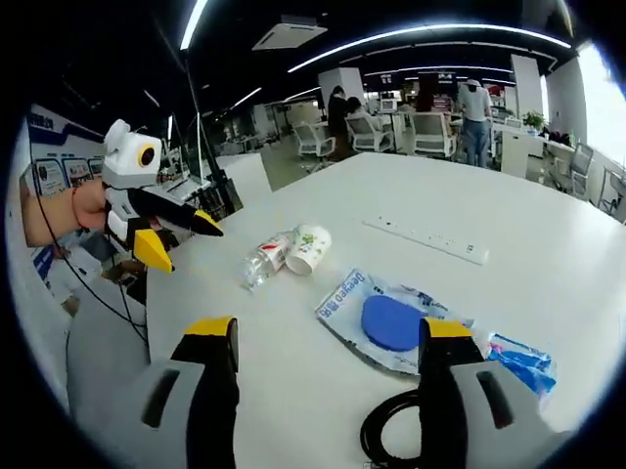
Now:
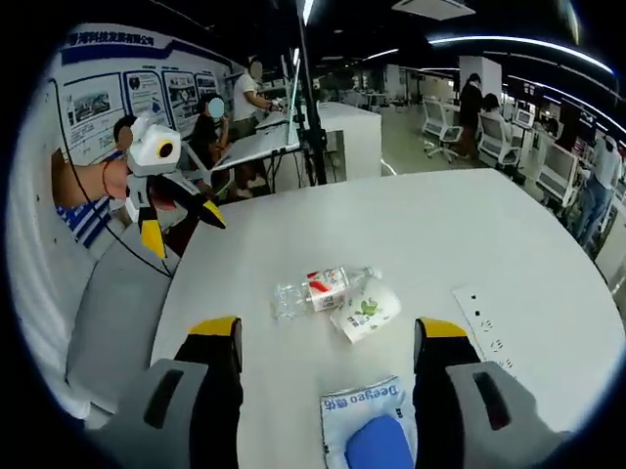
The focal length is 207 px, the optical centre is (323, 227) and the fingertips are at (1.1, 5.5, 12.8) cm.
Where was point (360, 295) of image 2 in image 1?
[298, 235]
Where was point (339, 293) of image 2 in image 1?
[285, 246]
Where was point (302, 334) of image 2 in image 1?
[274, 289]
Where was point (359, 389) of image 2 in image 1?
[336, 287]
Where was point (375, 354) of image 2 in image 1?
[331, 270]
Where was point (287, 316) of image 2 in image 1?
[256, 283]
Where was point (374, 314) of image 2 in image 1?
[313, 241]
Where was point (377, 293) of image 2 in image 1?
[309, 229]
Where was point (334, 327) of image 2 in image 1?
[293, 273]
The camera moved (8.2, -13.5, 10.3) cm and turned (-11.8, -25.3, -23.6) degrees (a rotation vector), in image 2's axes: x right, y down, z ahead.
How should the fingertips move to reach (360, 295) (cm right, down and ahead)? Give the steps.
Match in image 1: (298, 235)
Lens distortion: small
With the camera's turn undone = (298, 235) rotated by (11.8, 25.3, 23.6) degrees = (398, 200)
Disparity in y = 200 − 295 = -95 px
Pixels from centre = 200 − 227 = -27 px
Depth = (focal length × move down − pixels from centre × move ahead) ÷ disparity = (207 × (-13.5) − (-27) × 10.3) ÷ (-95) = (-2794.5 − (-278.1)) ÷ (-95) = -2516.4 ÷ (-95) = 26.5 cm
Right of the camera ≈ 5.0 cm
Down from the camera ≈ 9.1 cm
From the fingertips = (right, down, depth) − fingertips = (5.0, 9.1, 26.5) − (1.1, 5.5, 12.8) = (3.9, 3.6, 13.7) cm
Is that point where the fingertips would close? no
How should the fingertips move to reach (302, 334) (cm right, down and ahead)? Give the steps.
Match in image 1: (274, 289)
Lens distortion: too large to triangulate
Estimated depth ≈ 27.9 cm
Right of the camera ≈ -3.1 cm
Down from the camera ≈ 16.1 cm
From the fingertips = (right, down, depth) − fingertips = (-3.1, 16.1, 27.9) − (1.1, 5.5, 12.8) = (-4.2, 10.6, 15.1) cm
Is that point where the fingertips would close? no
